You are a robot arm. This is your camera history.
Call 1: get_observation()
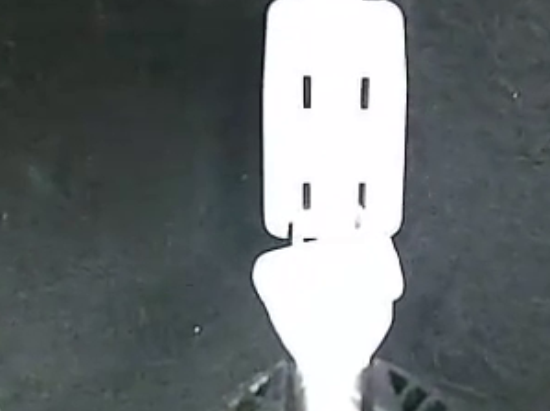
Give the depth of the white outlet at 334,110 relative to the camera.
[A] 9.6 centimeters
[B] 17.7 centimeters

B

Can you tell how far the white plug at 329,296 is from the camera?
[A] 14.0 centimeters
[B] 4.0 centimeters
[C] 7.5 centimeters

A

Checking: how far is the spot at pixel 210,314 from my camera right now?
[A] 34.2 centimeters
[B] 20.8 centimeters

B

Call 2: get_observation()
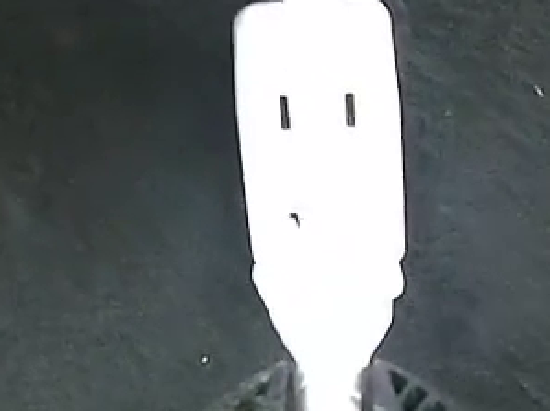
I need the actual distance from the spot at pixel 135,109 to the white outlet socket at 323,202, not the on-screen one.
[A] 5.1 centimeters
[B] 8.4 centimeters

A

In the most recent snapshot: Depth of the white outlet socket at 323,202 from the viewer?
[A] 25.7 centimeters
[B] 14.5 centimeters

B

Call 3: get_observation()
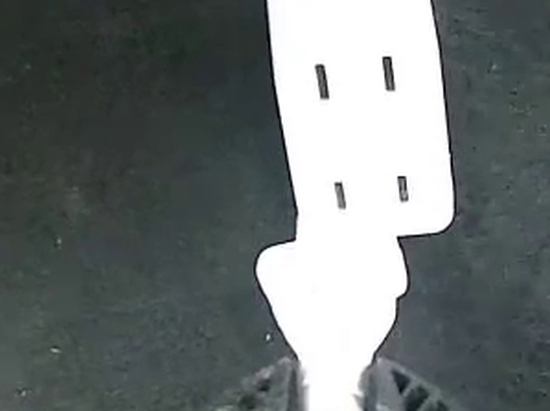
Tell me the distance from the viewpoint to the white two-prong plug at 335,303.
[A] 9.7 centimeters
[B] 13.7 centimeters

B

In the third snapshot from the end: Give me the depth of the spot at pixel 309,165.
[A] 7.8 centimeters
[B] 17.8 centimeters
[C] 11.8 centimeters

B

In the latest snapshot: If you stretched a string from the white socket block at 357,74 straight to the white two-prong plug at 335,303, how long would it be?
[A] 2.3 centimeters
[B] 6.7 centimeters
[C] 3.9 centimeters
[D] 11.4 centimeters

C

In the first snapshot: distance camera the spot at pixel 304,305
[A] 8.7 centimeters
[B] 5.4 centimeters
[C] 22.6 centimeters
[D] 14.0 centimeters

D

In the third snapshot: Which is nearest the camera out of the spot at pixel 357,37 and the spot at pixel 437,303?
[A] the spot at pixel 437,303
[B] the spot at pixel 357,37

B

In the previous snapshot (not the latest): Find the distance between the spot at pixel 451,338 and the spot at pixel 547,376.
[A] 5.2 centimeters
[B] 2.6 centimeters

B

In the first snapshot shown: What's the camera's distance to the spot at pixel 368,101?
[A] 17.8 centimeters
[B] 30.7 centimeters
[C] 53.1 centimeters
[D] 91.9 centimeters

A

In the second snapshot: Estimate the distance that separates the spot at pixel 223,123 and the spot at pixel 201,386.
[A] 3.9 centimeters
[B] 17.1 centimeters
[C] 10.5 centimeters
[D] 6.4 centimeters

D

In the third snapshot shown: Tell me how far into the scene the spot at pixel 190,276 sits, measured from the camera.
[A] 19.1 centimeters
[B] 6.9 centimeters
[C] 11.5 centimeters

A

